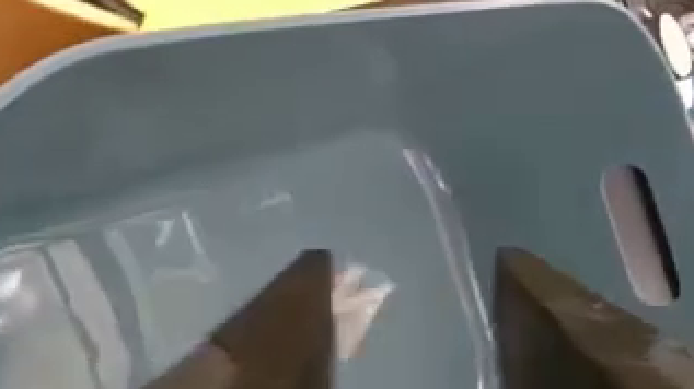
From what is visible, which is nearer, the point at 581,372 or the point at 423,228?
the point at 581,372

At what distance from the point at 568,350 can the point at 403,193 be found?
10.26 inches

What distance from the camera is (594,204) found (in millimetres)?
316

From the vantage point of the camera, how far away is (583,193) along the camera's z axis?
0.32 m

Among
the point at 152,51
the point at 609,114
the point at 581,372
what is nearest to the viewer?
the point at 581,372

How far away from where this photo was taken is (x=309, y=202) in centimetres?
29.4

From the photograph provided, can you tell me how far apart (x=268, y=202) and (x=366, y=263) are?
0.06 metres

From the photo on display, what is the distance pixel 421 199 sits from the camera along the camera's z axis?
343 millimetres

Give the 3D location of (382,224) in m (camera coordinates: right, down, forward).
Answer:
(0.016, 0.013, 0.323)

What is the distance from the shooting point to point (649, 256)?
0.33m

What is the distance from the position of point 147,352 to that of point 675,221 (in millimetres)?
223

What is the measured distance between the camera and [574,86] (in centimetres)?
28.3

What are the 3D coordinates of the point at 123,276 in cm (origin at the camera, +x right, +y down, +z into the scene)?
(-7.3, 2.6, 23.0)

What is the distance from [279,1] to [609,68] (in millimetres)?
141

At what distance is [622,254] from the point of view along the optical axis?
1.041 ft

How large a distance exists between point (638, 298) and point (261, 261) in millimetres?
169

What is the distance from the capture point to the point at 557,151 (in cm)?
31.3

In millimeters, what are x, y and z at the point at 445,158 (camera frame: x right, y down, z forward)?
(47, -18, 340)

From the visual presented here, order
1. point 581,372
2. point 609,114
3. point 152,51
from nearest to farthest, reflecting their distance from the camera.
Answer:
point 581,372 → point 152,51 → point 609,114

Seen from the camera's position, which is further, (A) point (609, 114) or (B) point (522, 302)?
(A) point (609, 114)

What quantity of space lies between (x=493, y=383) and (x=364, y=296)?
101mm

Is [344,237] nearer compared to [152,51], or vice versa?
[152,51]

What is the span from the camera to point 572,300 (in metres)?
0.09
